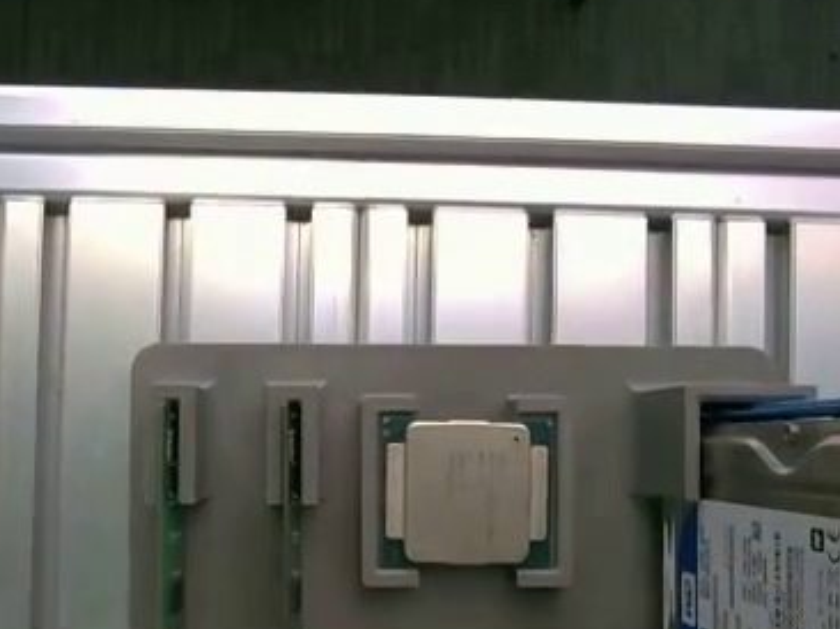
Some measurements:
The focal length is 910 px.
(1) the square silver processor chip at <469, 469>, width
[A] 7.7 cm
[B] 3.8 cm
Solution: [B] 3.8 cm
